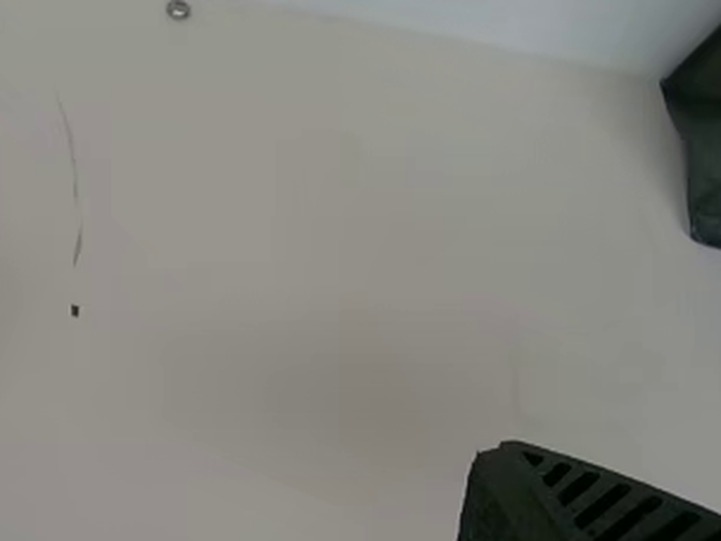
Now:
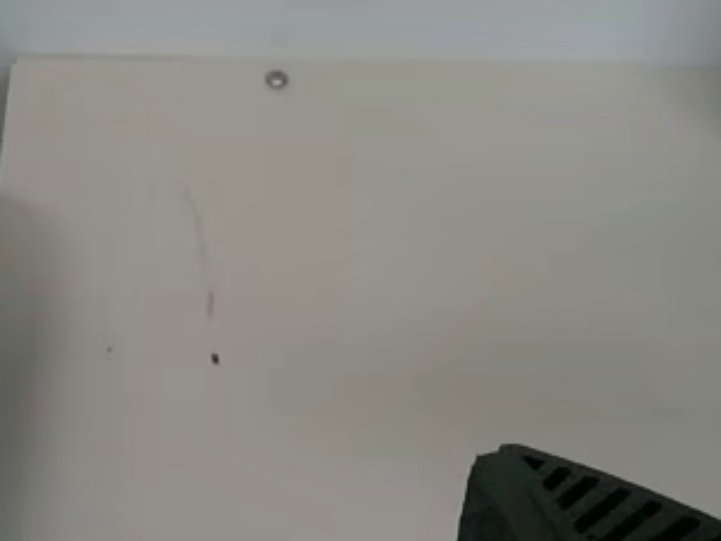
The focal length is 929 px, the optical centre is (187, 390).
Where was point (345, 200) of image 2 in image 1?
[237, 154]
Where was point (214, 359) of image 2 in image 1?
[73, 312]
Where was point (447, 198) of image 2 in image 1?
[345, 167]
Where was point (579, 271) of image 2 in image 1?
[470, 265]
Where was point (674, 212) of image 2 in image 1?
[570, 216]
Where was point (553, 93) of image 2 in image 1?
[466, 73]
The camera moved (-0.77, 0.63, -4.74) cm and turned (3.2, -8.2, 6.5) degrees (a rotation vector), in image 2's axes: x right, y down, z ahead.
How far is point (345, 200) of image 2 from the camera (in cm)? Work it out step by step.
In image 1: (237, 154)
Lens distortion: small
Corrected for the turn = (237, 154) rotated by (-3.2, 8.2, -6.5) degrees = (346, 193)
Disparity in y = 193 - 200 = -7 px, too small to triangulate
Estimated depth ≈ 54.8 cm
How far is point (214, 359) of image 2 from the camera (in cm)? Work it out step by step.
In image 1: (73, 312)
Lens distortion: small
Corrected for the turn = (73, 312) rotated by (-3.2, 8.2, -6.5) degrees = (201, 370)
Disparity in x = 201 - 214 = -13 px
Pixels from centre = 201 - 187 = 14 px
Depth = (focal length · move right - pixels from centre · move ahead) / disparity = (929 · (-0.77) - 14 · (-4.74)) / (-13) = (-715.33 - (-66.36)) / (-13) = -648.97 / (-13) = 49.9 cm
